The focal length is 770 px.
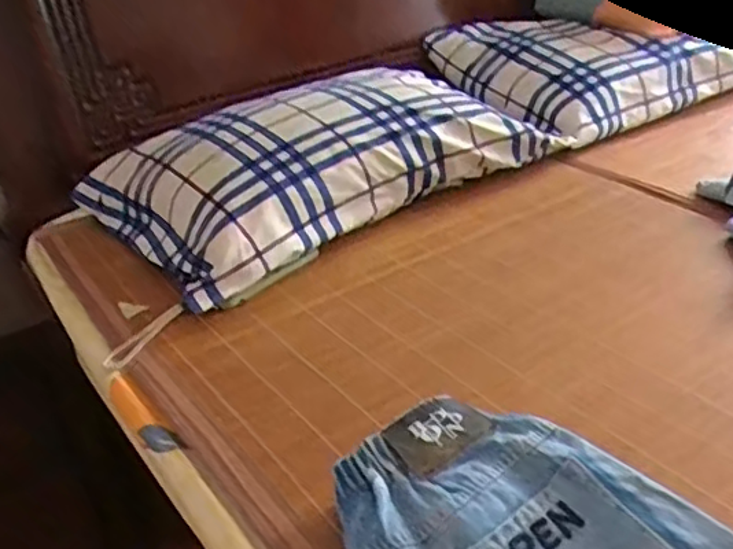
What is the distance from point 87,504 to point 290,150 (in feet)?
2.034

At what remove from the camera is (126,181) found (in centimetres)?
108.2

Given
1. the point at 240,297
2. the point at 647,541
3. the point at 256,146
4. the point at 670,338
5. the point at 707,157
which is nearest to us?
the point at 647,541

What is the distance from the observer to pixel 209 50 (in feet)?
4.838

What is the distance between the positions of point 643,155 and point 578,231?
0.251m

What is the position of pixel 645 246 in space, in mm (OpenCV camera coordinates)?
(347, -35, 954)

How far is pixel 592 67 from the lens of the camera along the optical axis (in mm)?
1284

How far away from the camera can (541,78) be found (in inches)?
50.63

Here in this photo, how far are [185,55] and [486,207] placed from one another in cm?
68.9

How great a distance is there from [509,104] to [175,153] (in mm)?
595

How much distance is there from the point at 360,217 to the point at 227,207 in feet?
0.598

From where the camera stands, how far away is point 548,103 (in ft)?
4.162

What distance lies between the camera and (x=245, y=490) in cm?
67.0

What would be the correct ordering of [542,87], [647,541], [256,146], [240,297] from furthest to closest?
[542,87] → [256,146] → [240,297] → [647,541]

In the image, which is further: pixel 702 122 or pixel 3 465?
pixel 702 122

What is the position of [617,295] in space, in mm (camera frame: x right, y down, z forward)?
(287, 24, 881)

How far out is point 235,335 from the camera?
2.874 ft

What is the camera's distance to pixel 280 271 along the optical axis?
0.944 meters

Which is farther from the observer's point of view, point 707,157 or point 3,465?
point 707,157

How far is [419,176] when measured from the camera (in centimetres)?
106.5

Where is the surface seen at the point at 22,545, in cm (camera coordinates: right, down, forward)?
(-50.4, 39.8, 112.8)

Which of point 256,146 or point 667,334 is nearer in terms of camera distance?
point 667,334

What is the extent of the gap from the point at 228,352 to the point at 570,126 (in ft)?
2.205
